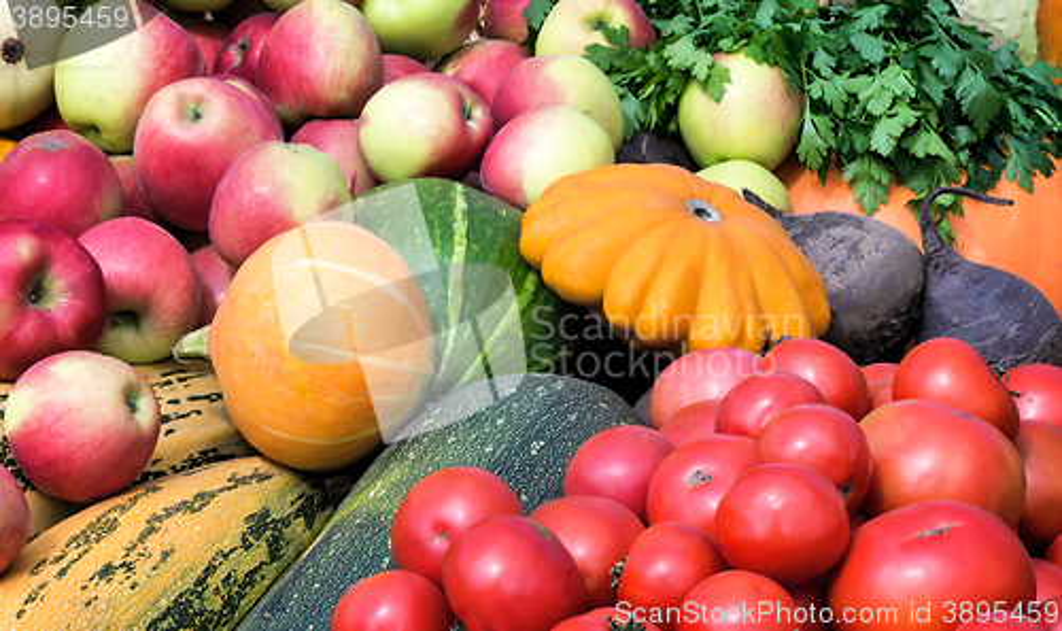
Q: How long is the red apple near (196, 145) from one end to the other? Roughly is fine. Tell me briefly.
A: Approximately 7 cm.
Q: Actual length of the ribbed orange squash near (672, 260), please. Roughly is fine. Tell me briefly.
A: Estimated 16 cm.
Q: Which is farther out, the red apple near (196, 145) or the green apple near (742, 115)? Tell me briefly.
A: I think the green apple.
